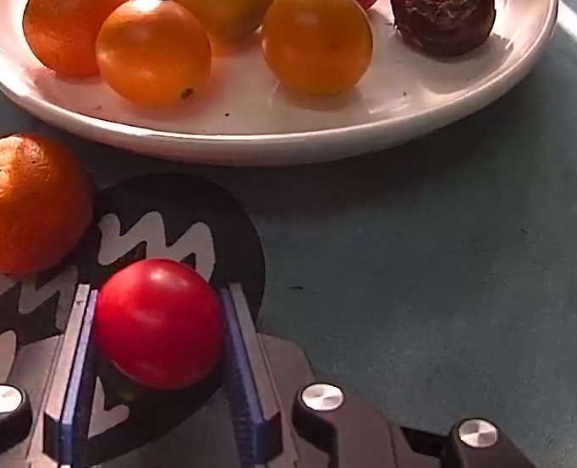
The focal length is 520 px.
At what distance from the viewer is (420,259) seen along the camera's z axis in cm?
15.1

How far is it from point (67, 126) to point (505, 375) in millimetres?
142

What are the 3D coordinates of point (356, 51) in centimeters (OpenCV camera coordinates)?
(2.4, -5.7, 16.0)

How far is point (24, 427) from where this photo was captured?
0.237ft

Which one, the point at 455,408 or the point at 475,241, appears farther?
the point at 475,241

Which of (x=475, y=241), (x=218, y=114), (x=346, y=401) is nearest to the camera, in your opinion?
(x=346, y=401)

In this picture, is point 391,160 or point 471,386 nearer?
point 471,386

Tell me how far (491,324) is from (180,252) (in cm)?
9.4

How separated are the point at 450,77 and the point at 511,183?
0.046m

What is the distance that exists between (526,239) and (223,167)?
102 mm

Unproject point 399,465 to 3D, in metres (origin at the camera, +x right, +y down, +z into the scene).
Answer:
(0.019, 0.036, 0.076)

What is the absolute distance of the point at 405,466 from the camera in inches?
2.99

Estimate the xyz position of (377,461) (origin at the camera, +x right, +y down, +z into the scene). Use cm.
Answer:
(1.5, 3.4, 7.2)

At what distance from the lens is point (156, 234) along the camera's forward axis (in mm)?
157

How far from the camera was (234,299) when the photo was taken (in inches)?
4.55

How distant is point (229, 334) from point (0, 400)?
4.9 cm

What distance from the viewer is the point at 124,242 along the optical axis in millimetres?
156

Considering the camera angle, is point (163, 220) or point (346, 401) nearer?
point (346, 401)

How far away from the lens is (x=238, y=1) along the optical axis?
17.4cm

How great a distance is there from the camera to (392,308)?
143 millimetres

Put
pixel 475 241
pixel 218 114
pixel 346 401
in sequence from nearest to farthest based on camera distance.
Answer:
pixel 346 401 < pixel 475 241 < pixel 218 114

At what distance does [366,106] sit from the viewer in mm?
174

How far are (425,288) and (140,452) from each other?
8.9 cm
